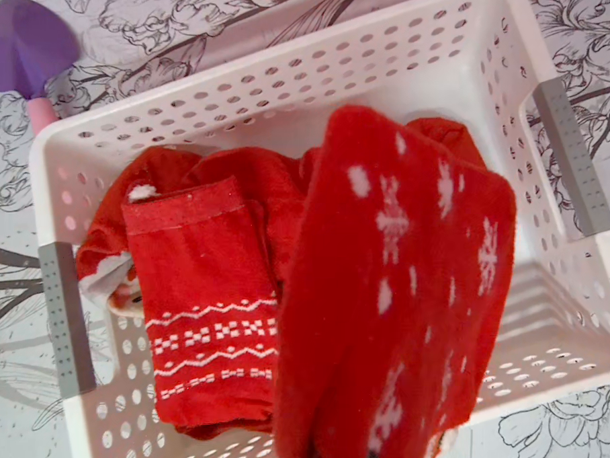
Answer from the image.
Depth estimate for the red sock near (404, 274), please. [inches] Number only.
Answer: 3.5
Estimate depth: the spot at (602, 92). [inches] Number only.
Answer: 11.9
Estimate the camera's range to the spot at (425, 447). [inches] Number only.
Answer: 4.2
